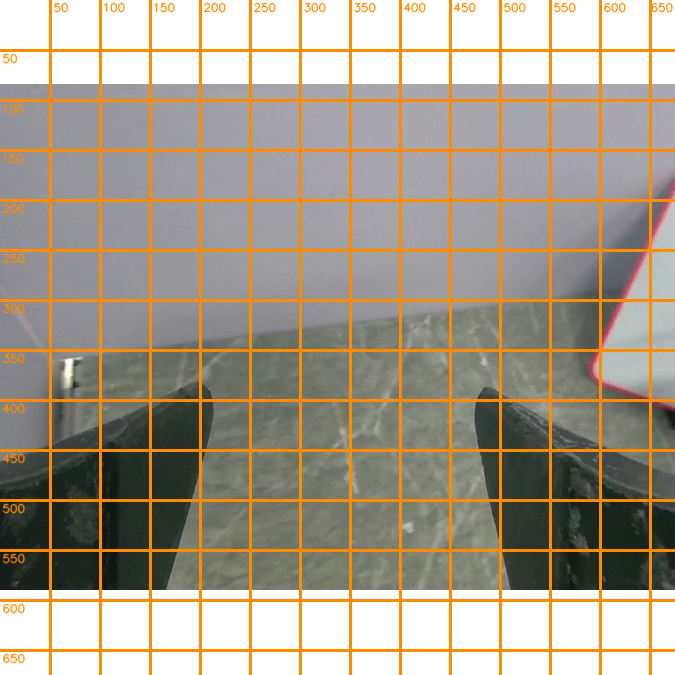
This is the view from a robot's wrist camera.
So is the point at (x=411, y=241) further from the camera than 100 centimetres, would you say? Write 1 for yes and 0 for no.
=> 0
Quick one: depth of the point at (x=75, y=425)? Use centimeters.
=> About 50 centimetres
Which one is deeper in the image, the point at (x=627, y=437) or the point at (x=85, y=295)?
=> The point at (x=627, y=437)
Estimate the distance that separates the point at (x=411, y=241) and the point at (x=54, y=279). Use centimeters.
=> About 37 centimetres
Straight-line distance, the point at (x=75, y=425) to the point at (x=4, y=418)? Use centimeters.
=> About 10 centimetres
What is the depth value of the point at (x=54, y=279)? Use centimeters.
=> About 45 centimetres
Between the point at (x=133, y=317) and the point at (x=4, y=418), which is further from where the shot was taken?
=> The point at (x=133, y=317)
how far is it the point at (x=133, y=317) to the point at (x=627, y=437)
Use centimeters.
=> About 64 centimetres
